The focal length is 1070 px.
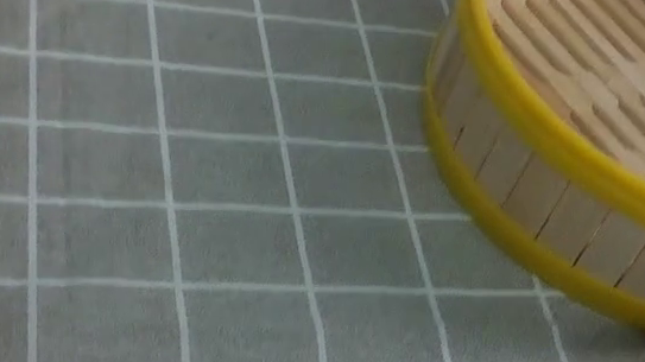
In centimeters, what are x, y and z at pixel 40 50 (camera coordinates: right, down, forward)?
(-11.3, -5.2, 45.4)

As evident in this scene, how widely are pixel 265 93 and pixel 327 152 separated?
0.130 feet

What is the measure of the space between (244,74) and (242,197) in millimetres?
72

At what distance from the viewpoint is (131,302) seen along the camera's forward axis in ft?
1.230

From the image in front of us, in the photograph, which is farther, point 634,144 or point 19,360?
point 634,144

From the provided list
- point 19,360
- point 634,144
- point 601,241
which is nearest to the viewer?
point 19,360

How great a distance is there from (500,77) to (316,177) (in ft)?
0.278

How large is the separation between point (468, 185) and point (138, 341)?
152mm

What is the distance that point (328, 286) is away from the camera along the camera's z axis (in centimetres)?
39.9

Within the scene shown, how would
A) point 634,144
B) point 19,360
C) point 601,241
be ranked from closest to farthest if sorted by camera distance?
point 19,360 → point 601,241 → point 634,144

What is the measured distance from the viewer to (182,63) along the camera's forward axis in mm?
467

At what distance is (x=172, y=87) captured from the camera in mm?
456

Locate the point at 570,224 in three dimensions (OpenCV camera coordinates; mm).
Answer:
(95, 16, 405)

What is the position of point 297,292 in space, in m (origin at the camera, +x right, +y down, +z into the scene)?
(-0.009, 0.041, 0.394)

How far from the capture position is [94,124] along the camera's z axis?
1.416ft

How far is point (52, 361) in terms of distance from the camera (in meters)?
0.352

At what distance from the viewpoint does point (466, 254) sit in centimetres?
42.7

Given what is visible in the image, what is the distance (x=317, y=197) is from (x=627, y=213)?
4.80 inches

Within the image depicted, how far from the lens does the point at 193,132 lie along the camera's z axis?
44.1cm

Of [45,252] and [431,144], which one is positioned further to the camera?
[431,144]

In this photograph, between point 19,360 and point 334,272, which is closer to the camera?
point 19,360

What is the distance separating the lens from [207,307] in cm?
38.0

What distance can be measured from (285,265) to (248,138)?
0.067 meters
